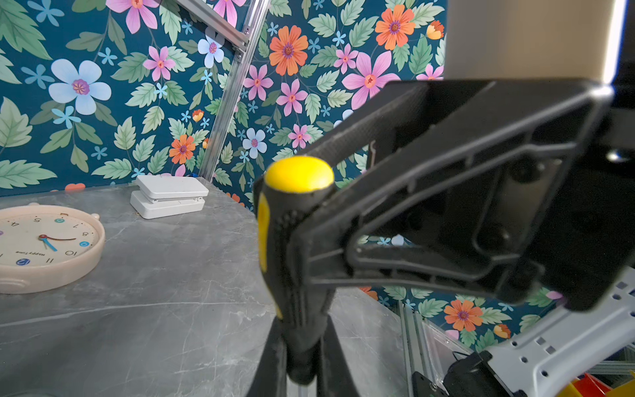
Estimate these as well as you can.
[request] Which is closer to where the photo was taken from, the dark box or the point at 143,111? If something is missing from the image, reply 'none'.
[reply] none
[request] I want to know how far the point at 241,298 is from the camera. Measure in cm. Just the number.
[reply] 39.9
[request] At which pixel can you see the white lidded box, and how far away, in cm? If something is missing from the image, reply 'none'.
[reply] 168,196, 45.5cm
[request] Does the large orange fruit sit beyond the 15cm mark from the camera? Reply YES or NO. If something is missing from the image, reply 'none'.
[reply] none
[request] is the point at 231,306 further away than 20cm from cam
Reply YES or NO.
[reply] YES
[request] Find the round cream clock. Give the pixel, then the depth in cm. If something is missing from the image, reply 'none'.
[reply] 45,247, 28.5cm
